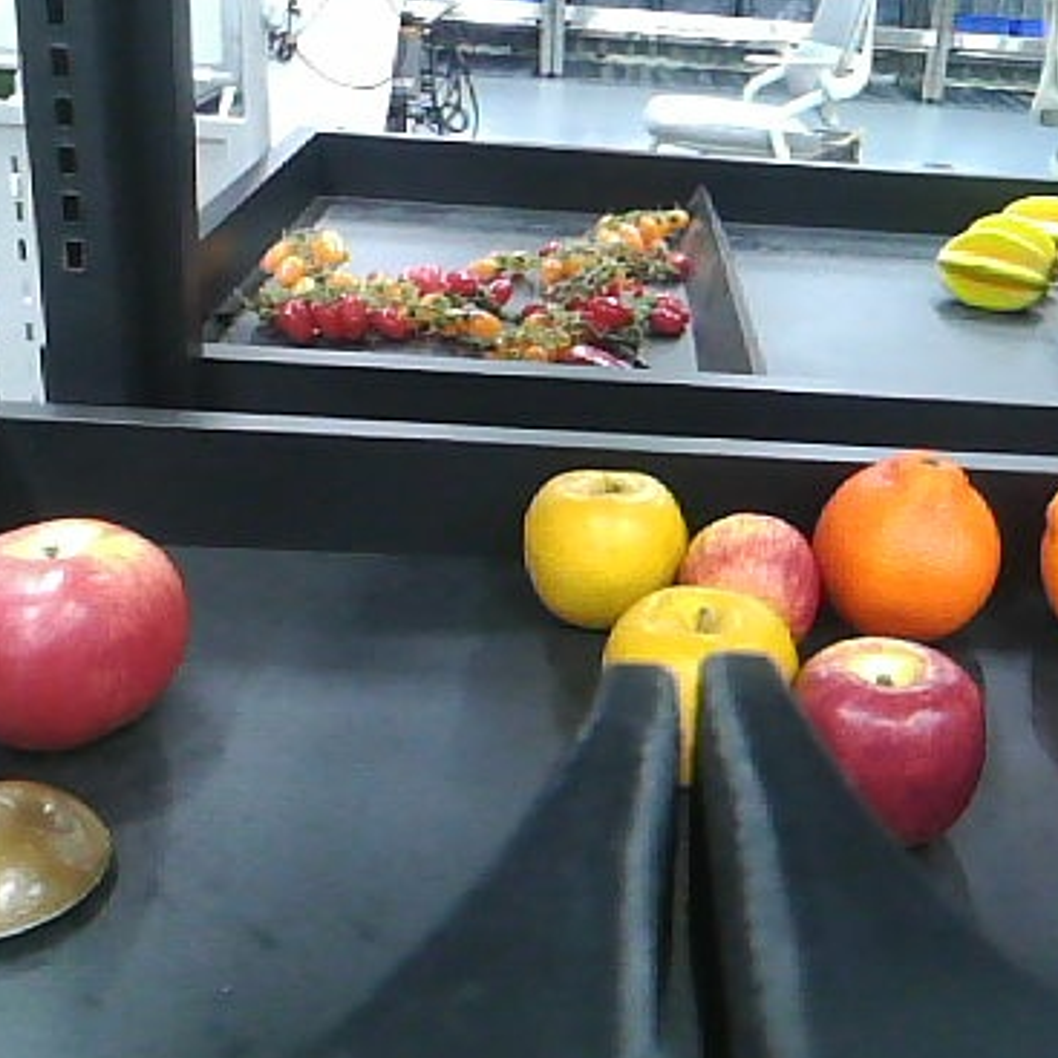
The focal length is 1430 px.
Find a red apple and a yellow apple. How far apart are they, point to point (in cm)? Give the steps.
Red apple: at (889, 736), depth ≈ 54.3 cm
Yellow apple: at (699, 627), depth ≈ 59.5 cm
Difference in the image plane ≈ 7.9 cm
Depth difference = 59.5 - 54.3 = 5.2 cm
Straight-line distance = √(difference in the image plane² + depth difference²) = √(7.9² + 5.2²) = 9.5 cm
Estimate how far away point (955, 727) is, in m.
0.549
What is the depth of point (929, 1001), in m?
0.071
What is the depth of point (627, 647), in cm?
58.8
